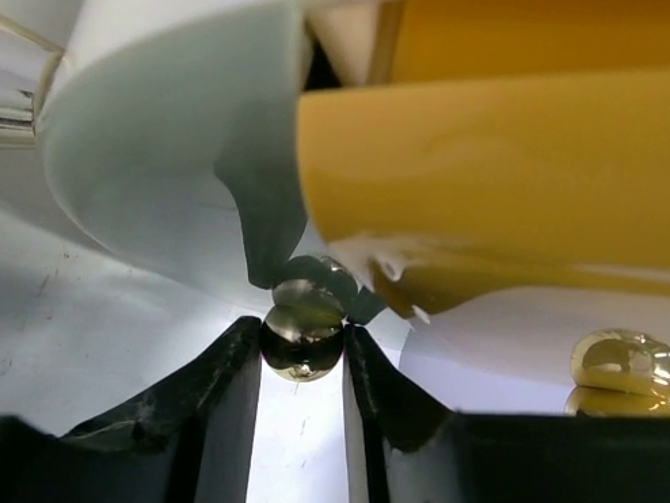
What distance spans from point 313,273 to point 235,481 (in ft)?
0.174

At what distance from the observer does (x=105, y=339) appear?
152 mm

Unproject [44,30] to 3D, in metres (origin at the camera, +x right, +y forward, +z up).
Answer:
(-0.063, 0.114, 0.048)

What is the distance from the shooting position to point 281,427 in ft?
0.940

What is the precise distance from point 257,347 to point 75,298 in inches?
2.03

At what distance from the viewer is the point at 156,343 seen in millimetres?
175

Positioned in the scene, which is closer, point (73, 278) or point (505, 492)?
point (505, 492)

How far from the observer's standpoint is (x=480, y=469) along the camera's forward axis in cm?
3.2

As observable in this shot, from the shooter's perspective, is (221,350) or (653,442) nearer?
(653,442)

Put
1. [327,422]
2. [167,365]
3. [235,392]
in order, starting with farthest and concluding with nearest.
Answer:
[327,422] > [167,365] > [235,392]

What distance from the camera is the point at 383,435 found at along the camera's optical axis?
0.219 ft

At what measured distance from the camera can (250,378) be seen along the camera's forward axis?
0.410 ft

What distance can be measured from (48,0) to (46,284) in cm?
6.5

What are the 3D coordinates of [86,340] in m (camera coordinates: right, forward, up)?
(-0.069, 0.145, -0.025)

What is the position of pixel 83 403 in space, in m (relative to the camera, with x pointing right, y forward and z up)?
(-0.071, 0.147, -0.043)

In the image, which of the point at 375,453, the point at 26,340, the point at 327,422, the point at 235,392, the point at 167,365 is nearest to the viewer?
the point at 375,453

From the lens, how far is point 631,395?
113 millimetres

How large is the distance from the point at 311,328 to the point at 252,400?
23 mm

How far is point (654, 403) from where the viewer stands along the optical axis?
0.111 meters

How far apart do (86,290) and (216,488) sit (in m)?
0.079

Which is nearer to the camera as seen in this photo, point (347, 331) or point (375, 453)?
point (375, 453)

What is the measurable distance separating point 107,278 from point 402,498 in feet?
0.411

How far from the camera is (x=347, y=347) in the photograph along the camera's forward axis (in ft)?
0.409
